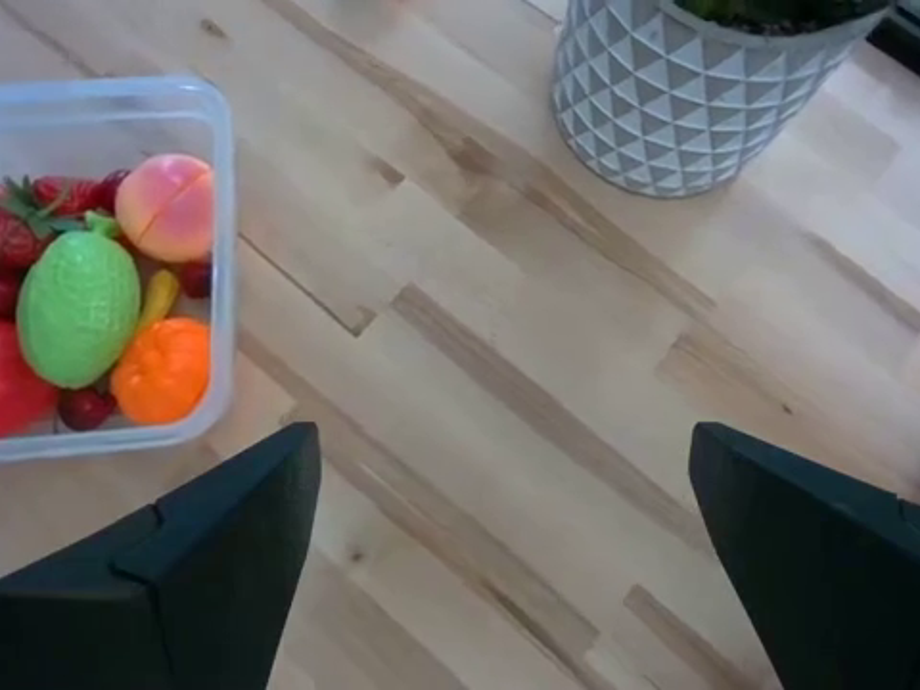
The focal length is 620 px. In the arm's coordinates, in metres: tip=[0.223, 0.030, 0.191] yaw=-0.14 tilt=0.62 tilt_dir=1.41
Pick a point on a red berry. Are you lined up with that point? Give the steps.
Red berry: at (87, 405)
Spot straight below the gripper: (480, 488)
Error right in the image ≈ -0.184 m
Error up in the image ≈ 0.036 m
Image right, in the arm's axes = (cos(yaw), sin(yaw)) = (cos(-0.14), sin(-0.14)) = (0.990, -0.140)
Image up, in the arm's axes = (-sin(yaw), cos(yaw)) = (0.140, 0.990)
Move = error right · image right + error up · image up = -0.184 · (0.990, -0.140) + 0.036 · (0.140, 0.990) = (-0.177, 0.061) m
Target = tip + move = (0.223, 0.030) + (-0.177, 0.061) = (0.046, 0.091) m
Length of the move = √((-0.177)² + 0.061²) = 0.187 m
Lined up (within 0.02 m)? 0.187 ≥ 0.02, so no
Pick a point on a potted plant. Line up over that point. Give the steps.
Potted plant: at (687, 75)
Spot straight below the gripper: (480, 488)
Error right in the image ≈ 0.087 m
Error up in the image ≈ 0.171 m
Image right, in the arm's axes = (cos(yaw), sin(yaw)) = (cos(-0.14), sin(-0.14)) = (0.990, -0.140)
Image up, in the arm's axes = (-sin(yaw), cos(yaw)) = (0.140, 0.990)
Move = error right · image right + error up · image up = 0.087 · (0.990, -0.140) + 0.171 · (0.140, 0.990) = (0.110, 0.157) m
Target = tip + move = (0.223, 0.030) + (0.110, 0.157) = (0.333, 0.187) m
Length of the move = √(0.110² + 0.157²) = 0.192 m
Lined up before moving (within 0.02 m)? 0.192 ≥ 0.02, so no
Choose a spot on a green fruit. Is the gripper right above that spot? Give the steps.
Green fruit: at (77, 307)
Spot straight below the gripper: (480, 488)
Error right in the image ≈ -0.170 m
Error up in the image ≈ 0.070 m
Image right, in the arm's axes = (cos(yaw), sin(yaw)) = (cos(-0.14), sin(-0.14)) = (0.990, -0.140)
Image up, in the arm's axes = (-sin(yaw), cos(yaw)) = (0.140, 0.990)
Move = error right · image right + error up · image up = -0.170 · (0.990, -0.140) + 0.070 · (0.140, 0.990) = (-0.159, 0.093) m
Target = tip + move = (0.223, 0.030) + (-0.159, 0.093) = (0.064, 0.123) m
Length of the move = √((-0.159)² + 0.093²) = 0.184 m
Lined up (within 0.02 m)? 0.184 ≥ 0.02, so no
